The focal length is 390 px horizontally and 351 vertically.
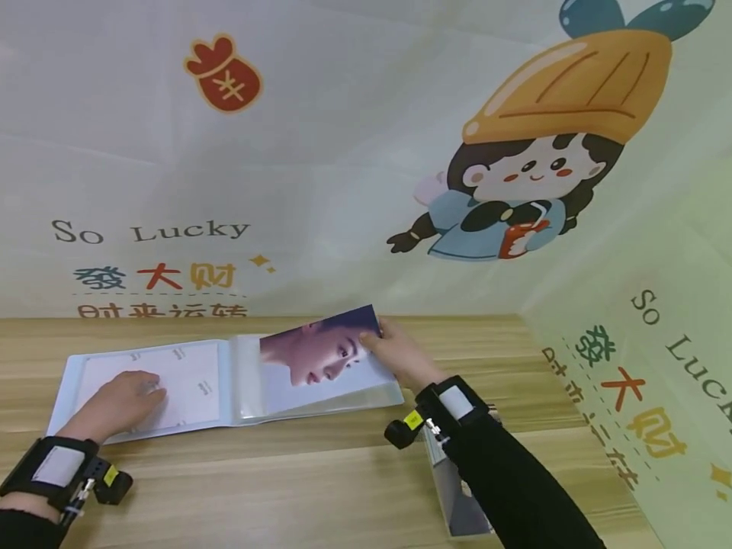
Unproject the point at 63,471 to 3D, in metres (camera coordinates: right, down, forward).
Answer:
(-0.262, 0.191, 0.322)

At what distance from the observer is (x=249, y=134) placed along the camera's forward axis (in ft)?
1.170

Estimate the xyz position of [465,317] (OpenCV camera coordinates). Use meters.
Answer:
(0.177, 0.087, 0.728)

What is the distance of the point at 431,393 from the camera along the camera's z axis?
0.439 m

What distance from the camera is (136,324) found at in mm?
604

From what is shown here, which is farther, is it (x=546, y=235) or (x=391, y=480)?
(x=546, y=235)

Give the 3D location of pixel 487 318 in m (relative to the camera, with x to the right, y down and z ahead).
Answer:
(0.221, 0.090, 0.743)

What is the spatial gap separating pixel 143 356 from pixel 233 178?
1.116 ft

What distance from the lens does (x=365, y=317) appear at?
1.866 feet

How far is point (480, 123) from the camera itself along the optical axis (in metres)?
0.419

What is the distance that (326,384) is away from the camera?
1.682ft

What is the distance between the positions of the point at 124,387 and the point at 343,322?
0.943ft

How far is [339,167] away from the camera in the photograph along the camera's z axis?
0.422 meters

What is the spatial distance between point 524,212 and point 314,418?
0.427m

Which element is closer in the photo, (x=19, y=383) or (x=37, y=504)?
(x=37, y=504)

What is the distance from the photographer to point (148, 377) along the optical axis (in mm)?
481

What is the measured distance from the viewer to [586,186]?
0.536 m

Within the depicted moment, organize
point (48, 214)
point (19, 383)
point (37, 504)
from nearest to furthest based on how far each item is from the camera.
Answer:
point (37, 504) < point (48, 214) < point (19, 383)

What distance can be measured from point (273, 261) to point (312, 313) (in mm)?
147

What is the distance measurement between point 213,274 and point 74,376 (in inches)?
9.48

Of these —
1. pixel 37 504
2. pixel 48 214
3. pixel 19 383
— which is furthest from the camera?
pixel 19 383

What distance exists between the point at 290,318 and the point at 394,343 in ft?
0.794

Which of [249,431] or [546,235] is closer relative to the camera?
[249,431]
